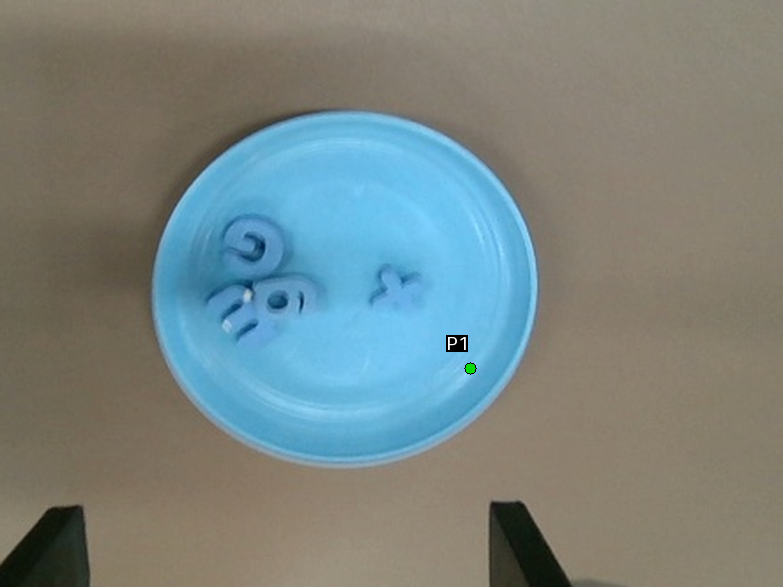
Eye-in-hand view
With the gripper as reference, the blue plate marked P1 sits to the right.
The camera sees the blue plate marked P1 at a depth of 38 cm.
